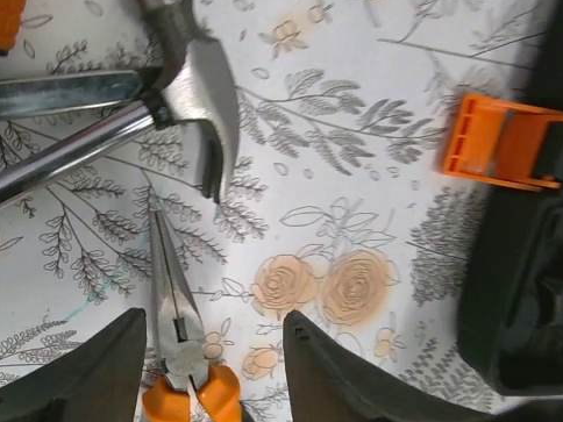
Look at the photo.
Prompt: If arms enter from the left and right edges of the photo and the nearer arm always does the grasp, should the right arm take the black tool case near (550, 320)?
Response: Yes.

Prompt: Which way should a virtual pan shift the view, left or right, so that the black tool case near (550, 320) drifts toward the edge?
Response: Left.

